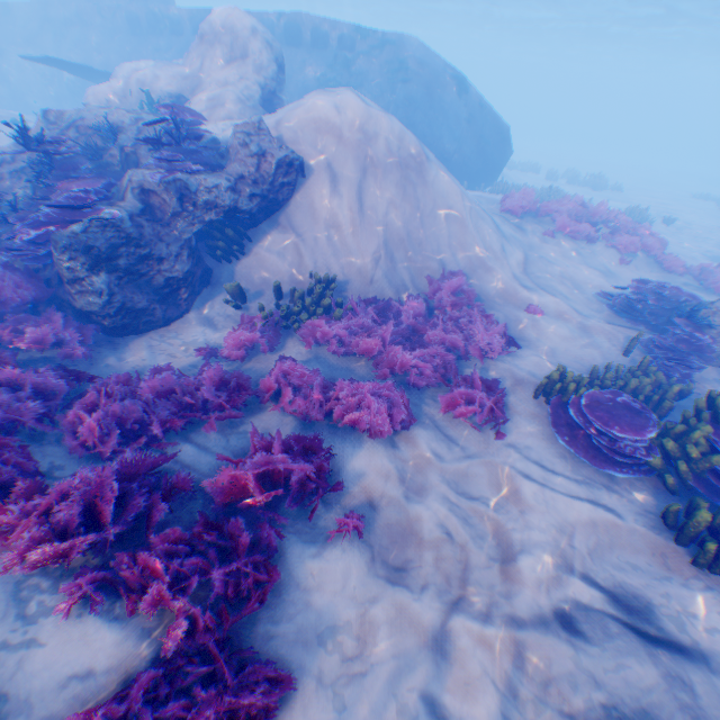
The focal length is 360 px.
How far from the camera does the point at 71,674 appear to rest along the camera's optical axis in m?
2.86

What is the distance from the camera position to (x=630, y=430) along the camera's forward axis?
545 cm

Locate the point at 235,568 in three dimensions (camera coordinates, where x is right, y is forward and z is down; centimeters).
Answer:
(-117, 339, 196)

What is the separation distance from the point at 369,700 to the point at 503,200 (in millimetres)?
14766

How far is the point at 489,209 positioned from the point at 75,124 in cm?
1247

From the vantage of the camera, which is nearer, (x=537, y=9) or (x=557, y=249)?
(x=557, y=249)

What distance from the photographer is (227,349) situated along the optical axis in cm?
662

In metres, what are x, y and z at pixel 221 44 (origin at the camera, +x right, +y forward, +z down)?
(-4.66, 12.09, -10.59)

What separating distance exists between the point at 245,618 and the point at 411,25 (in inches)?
2871

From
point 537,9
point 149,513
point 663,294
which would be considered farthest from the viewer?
point 537,9

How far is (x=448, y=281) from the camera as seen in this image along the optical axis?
342 inches

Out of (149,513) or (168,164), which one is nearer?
(149,513)

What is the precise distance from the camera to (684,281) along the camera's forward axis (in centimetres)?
1258

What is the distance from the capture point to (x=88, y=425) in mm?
4336

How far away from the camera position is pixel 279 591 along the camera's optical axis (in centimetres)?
375

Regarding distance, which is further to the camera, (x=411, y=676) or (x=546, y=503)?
(x=546, y=503)

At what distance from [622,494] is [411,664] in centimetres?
393

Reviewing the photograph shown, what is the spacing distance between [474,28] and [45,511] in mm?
69025

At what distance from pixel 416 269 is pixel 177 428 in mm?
6508

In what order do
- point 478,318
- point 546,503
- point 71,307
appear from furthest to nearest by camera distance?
point 478,318, point 71,307, point 546,503

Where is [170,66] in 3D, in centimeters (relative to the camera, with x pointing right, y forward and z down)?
(-679, 1289, -1049)

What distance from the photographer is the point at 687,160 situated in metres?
74.8

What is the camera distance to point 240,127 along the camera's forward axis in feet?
25.6
